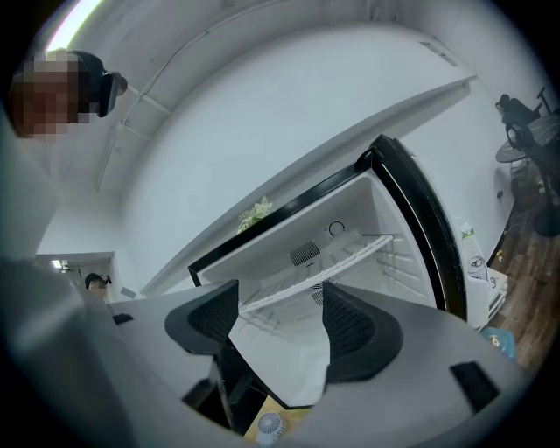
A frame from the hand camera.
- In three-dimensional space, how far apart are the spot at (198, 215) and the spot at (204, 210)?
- 62 mm.
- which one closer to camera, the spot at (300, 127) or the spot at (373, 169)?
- The spot at (373, 169).
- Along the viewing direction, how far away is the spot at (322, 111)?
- 588 mm.
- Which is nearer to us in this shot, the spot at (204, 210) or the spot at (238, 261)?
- The spot at (238, 261).
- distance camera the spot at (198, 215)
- 757 mm.
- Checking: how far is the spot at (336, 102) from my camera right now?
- 568 mm.
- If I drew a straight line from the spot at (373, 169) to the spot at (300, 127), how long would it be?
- 614 mm.
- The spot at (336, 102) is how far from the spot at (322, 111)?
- 112 mm.
